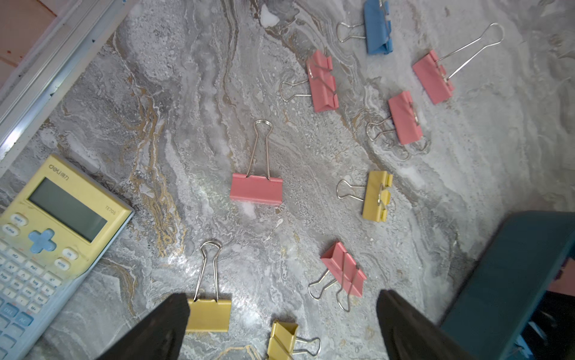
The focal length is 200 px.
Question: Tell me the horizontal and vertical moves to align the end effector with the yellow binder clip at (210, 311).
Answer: The move is 6.9 cm left and 10.3 cm down.

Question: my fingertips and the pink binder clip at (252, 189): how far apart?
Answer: About 11.3 cm straight-line.

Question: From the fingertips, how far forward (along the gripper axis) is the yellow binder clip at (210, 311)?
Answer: The yellow binder clip at (210, 311): 6.0 cm.

